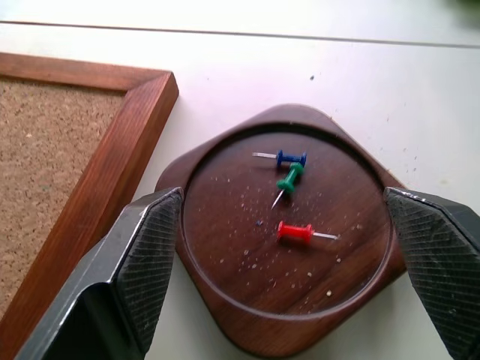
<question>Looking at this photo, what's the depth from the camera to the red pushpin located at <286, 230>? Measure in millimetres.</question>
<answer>118</answer>
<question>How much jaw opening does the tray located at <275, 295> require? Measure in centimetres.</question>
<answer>9.3</answer>
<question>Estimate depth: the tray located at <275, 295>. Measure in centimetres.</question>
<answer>10.6</answer>
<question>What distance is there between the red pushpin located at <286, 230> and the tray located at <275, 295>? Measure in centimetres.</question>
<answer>2.5</answer>
